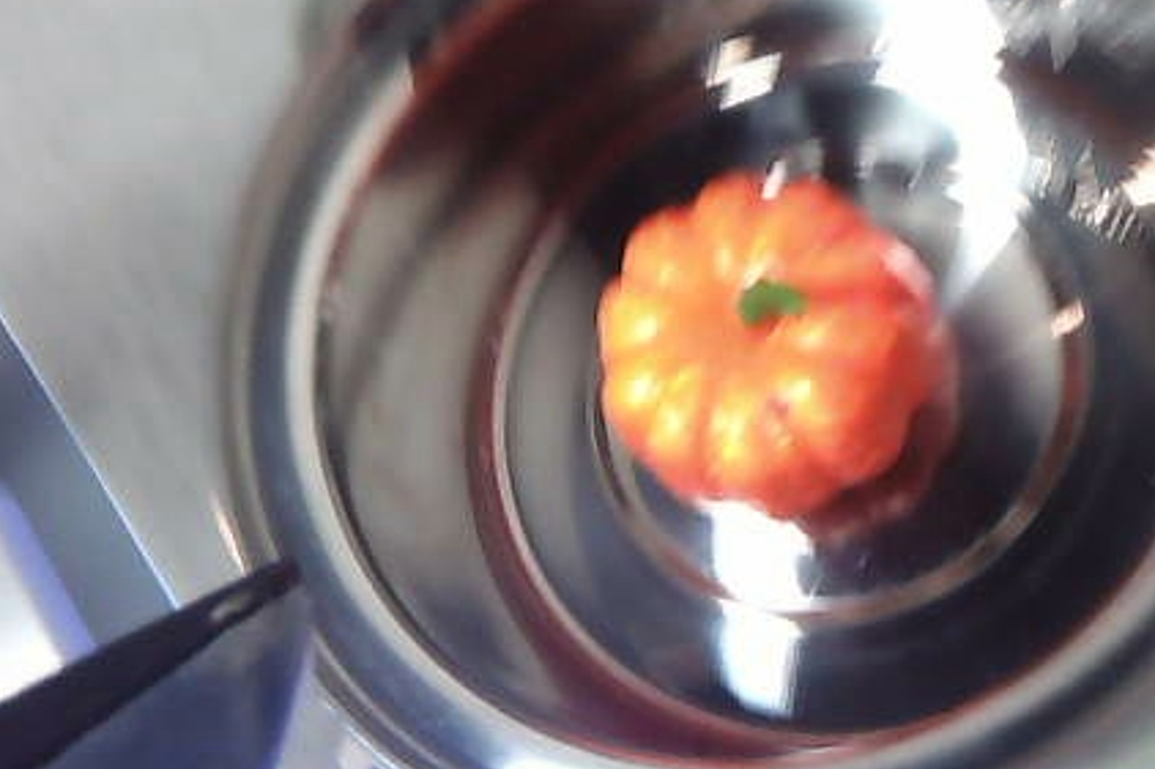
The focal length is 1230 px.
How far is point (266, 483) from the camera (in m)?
0.26
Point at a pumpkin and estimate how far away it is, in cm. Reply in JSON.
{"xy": [773, 359], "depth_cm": 27.1}
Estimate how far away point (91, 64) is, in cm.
53.1
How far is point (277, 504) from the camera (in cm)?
26.2
